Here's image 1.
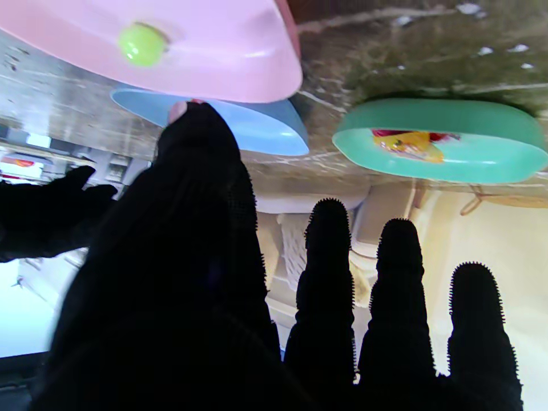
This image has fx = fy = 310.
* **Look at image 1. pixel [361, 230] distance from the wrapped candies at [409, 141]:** 327mm
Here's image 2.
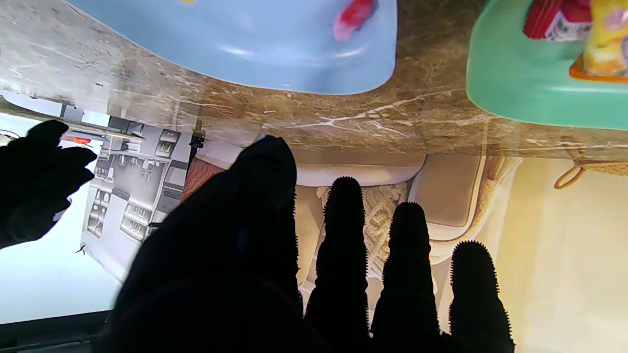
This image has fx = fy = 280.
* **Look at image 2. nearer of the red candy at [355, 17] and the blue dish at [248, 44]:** The red candy
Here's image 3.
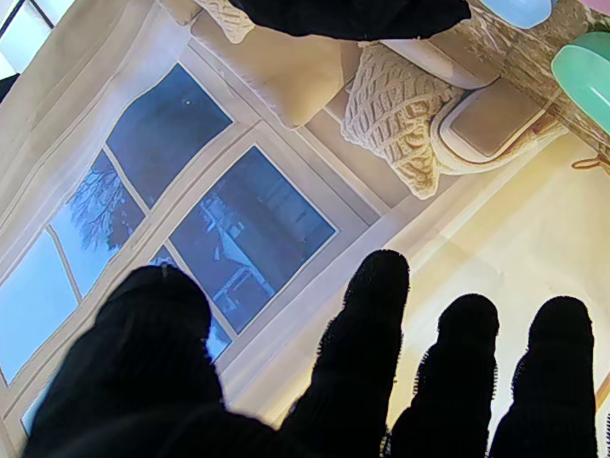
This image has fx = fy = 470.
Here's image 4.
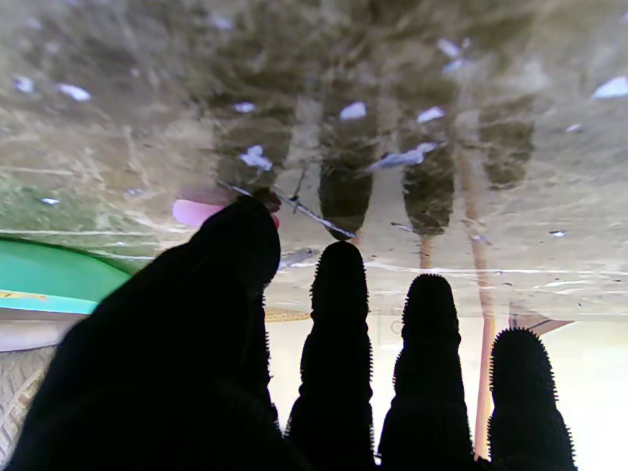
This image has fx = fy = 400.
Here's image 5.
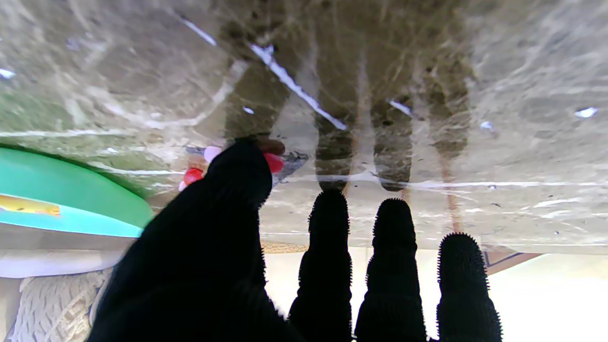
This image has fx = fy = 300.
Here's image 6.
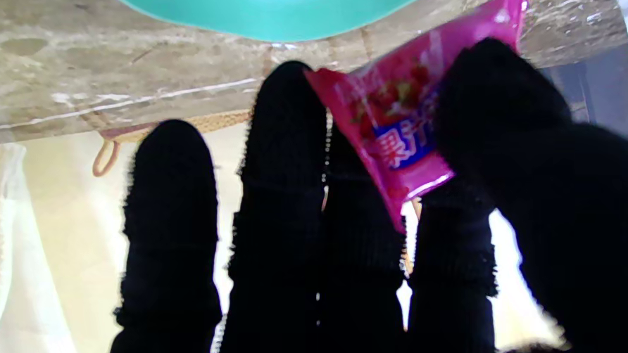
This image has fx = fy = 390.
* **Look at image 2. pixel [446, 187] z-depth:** 358mm
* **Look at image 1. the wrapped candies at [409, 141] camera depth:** 188mm
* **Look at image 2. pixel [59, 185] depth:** 195mm
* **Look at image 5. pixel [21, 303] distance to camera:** 491mm
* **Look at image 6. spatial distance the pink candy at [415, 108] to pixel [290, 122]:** 29mm
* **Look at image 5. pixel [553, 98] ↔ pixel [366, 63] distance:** 50mm
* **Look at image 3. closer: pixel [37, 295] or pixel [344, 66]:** Pixel [344, 66]
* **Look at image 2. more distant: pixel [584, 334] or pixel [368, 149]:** Pixel [368, 149]
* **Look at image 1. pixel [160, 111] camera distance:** 263mm
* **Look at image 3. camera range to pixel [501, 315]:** 520mm
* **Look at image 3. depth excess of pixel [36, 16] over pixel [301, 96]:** 774mm
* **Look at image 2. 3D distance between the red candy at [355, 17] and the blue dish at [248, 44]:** 63mm
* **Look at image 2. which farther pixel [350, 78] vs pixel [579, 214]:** Pixel [579, 214]
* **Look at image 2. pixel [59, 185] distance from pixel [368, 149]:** 383mm
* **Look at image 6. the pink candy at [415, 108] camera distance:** 88mm
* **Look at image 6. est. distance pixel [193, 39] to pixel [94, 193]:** 153mm
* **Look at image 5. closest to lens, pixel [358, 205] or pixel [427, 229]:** Pixel [358, 205]
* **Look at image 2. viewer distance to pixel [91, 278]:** 2955mm
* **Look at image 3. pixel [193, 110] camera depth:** 870mm
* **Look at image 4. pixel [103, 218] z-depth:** 140mm
